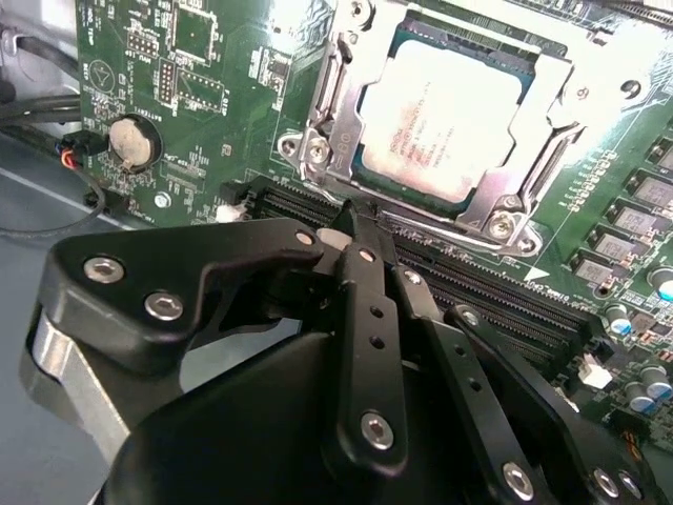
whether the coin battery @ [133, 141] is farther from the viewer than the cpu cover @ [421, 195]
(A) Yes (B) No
A
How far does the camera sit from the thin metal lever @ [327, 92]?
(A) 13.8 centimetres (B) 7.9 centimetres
A
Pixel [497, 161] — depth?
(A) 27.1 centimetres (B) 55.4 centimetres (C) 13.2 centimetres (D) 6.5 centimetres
C
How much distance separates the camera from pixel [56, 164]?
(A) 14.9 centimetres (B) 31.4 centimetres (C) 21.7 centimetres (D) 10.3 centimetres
C
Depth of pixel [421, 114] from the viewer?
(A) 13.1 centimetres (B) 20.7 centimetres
A
